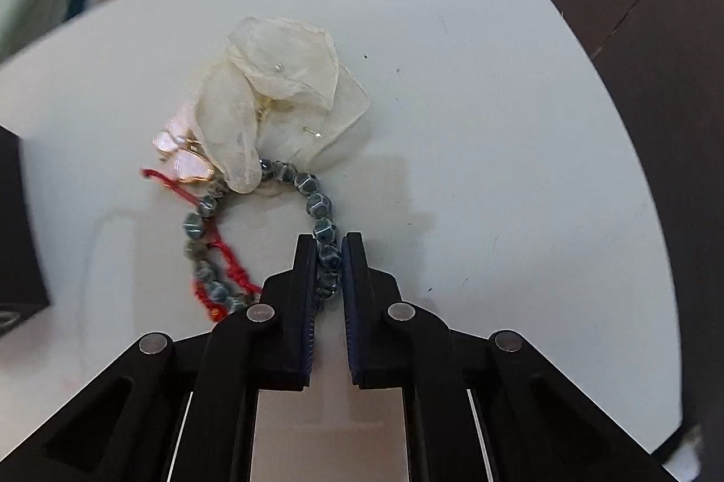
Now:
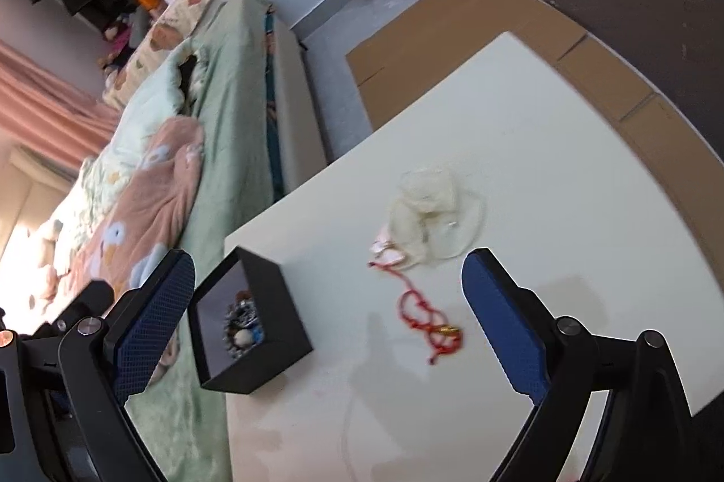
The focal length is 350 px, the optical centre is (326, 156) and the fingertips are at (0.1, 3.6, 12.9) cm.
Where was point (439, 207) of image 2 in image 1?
[299, 95]
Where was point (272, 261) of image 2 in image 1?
[11, 133]
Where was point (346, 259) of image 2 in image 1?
[116, 152]
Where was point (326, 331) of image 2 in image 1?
[71, 275]
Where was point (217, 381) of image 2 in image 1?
out of view
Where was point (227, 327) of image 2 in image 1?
out of view
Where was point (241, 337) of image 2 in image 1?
out of view
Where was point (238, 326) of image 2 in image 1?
out of view
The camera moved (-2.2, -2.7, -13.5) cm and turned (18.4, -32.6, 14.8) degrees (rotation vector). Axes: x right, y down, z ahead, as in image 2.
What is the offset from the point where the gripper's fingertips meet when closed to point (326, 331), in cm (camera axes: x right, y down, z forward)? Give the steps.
Same point in image 1: (71, 275)
Lens distortion: large, but it has little effect on this depth
With the camera's turn undone = (71, 275) rotated by (-18.4, 32.6, -14.8) degrees = (334, 421)
Parallax in y = 421 - 331 = 90 px
Pixels from centre = 421 - 156 = 265 px
Depth = (focal length * move down - pixels from centre * move ahead) / parallax = (350 * (-2.7) - 265 * (-13.5)) / 90 = (-945 - (-3577.5)) / 90 = 2632.5 / 90 = 29.2 cm
Right of the camera ~ 0.0 cm
Down from the camera ~ 16.0 cm
From the fingertips = (right, down, depth) - fingertips = (0.0, 16.0, 29.2) - (0.1, 3.6, 12.9) = (-0.1, 12.4, 16.3) cm
If I closed now, would that point be between the fingertips? no
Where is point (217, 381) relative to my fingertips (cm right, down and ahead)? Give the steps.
Same point in image 1: out of view, so can't triangulate
Estimated depth ~ 25.9 cm
Right of the camera ~ -9.9 cm
Down from the camera ~ 20.4 cm
From the fingertips = (right, down, depth) - fingertips = (-9.9, 20.4, 25.9) - (0.1, 3.6, 12.9) = (-10.0, 16.8, 13.0) cm
If I closed now, would that point be between the fingertips? no
